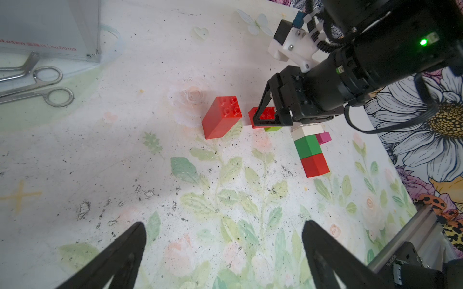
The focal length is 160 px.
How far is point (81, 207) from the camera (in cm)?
18.9
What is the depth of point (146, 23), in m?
0.311
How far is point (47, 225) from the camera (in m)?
0.173
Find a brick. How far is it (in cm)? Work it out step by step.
Pixel: (222, 115)
Endpoints: (210, 107), (231, 127)
Size in the image = √((231 − 210)² + (127 − 107)²) = 29 px
Physical size ≈ 4.1 cm
Distance = focal length × physical size / size in the image = 160 × 4.1 / 29 = 22.6 cm
